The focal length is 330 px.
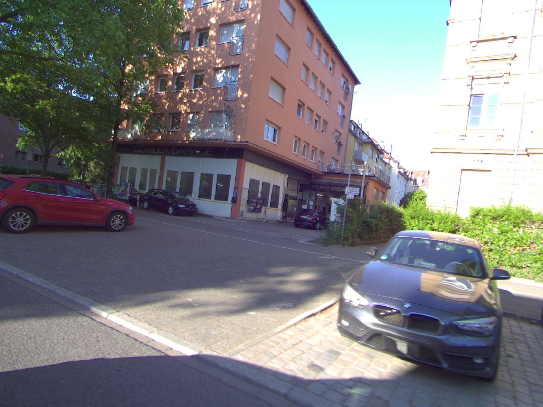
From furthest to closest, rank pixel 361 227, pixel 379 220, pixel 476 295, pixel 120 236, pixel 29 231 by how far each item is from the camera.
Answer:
pixel 379 220 > pixel 361 227 > pixel 120 236 > pixel 29 231 > pixel 476 295

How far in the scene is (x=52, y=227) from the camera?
36.0 ft

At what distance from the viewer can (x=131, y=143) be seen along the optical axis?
85.6 ft

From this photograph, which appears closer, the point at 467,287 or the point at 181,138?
the point at 467,287

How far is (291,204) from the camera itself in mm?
31243

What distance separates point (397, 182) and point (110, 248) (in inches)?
2843

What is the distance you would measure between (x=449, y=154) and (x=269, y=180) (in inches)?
500

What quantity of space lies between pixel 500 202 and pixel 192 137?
17.5m

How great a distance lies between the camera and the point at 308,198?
3037 centimetres

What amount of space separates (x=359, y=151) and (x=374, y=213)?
1206 inches

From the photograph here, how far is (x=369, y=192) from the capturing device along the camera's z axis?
28.6m

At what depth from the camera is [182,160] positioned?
2416 centimetres

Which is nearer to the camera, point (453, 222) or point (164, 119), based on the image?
point (453, 222)

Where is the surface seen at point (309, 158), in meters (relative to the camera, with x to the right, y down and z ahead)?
(3.37, -3.81, 29.41)

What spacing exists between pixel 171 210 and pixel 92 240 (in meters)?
11.4

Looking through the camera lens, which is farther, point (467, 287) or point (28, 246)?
point (28, 246)

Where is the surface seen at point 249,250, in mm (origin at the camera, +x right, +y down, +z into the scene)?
(-669, 1429, 10518)

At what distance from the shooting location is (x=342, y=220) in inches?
585

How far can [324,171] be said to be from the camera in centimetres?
3060

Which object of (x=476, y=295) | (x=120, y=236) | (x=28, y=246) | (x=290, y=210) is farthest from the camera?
(x=290, y=210)

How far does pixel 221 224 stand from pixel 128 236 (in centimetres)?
797

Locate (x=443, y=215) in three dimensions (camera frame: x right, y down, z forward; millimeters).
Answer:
(6220, 412, 11801)

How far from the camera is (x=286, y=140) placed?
25487 millimetres
